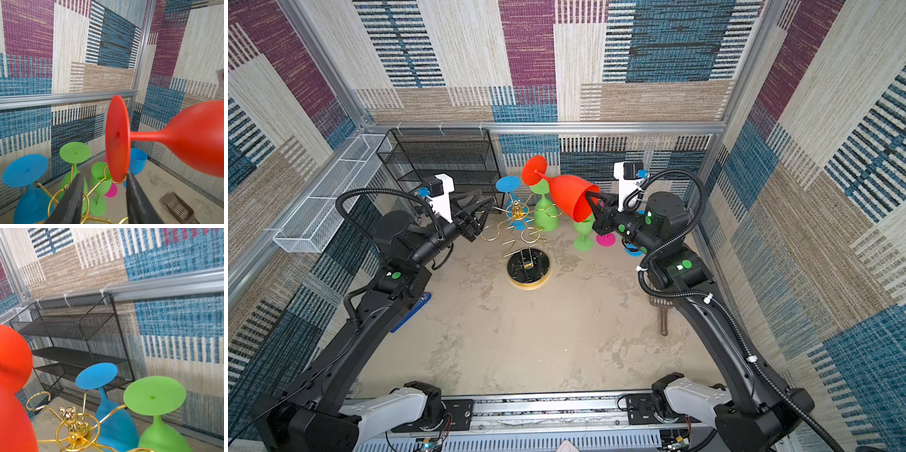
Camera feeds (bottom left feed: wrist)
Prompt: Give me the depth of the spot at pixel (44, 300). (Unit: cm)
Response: approximately 68.0 cm

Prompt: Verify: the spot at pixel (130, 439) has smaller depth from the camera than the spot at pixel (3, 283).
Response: yes

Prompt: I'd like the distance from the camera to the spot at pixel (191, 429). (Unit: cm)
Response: approximately 66.6 cm

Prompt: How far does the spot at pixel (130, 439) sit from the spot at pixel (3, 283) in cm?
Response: approximately 65.0 cm

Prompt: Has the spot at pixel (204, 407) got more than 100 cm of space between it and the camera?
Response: no

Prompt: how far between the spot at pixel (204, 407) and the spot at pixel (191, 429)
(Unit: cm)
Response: approximately 8.5 cm

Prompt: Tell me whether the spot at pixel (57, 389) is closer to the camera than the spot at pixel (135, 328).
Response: no

